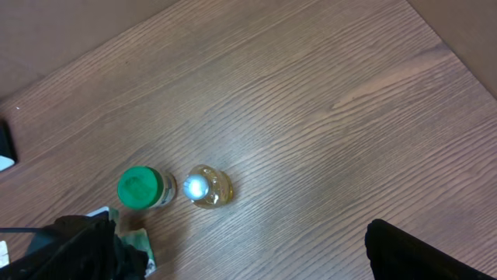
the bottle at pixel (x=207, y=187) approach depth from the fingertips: 0.236 m
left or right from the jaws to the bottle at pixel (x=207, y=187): Left
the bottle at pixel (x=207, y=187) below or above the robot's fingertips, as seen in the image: Above
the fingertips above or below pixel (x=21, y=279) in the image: Above
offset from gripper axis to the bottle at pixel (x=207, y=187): 0.058 m to the left; 0.149 m down
